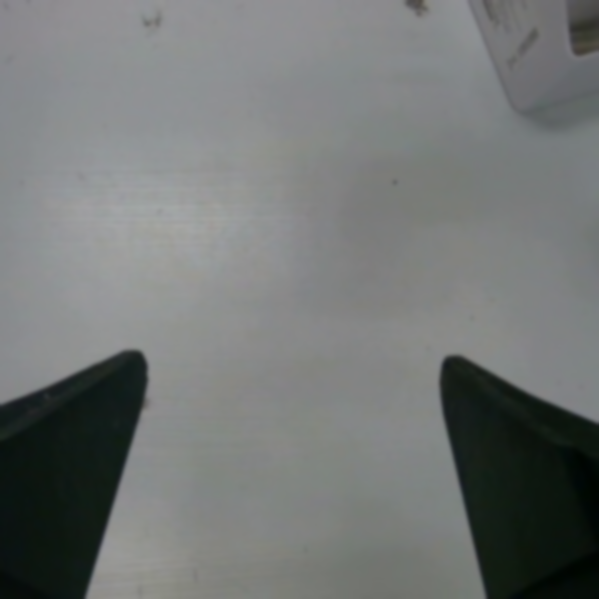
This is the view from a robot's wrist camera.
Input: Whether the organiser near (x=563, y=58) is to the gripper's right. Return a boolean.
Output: true
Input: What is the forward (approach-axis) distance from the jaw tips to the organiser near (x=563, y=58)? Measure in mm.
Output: about 232 mm
